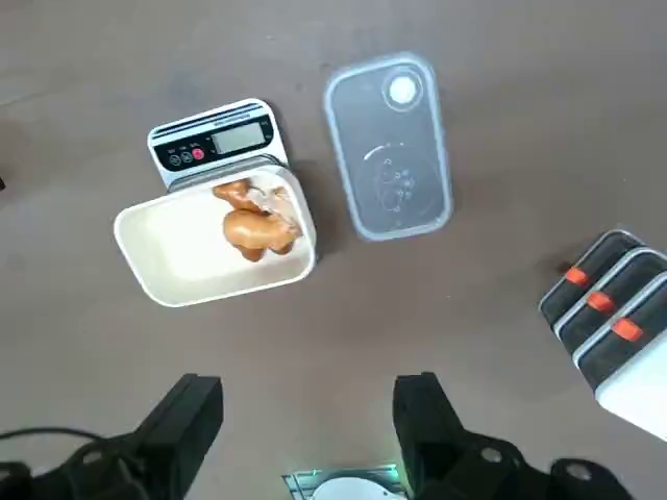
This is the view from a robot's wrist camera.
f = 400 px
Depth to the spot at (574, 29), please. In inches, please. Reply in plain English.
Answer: The range from the camera to the spot at (574, 29) is 14.7 inches.
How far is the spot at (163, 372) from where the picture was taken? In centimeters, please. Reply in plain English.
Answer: In this image, the depth of the spot at (163, 372) is roughly 62.0 centimeters.
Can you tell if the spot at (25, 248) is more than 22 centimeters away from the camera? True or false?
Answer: true
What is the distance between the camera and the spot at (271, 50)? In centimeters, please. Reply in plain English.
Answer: Relative to the camera, the spot at (271, 50) sits at a depth of 40.7 centimeters.
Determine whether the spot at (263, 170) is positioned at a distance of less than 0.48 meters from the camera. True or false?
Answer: true
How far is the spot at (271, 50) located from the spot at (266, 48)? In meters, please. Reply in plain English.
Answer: The distance separating the spot at (271, 50) and the spot at (266, 48) is roughly 0.006 meters.
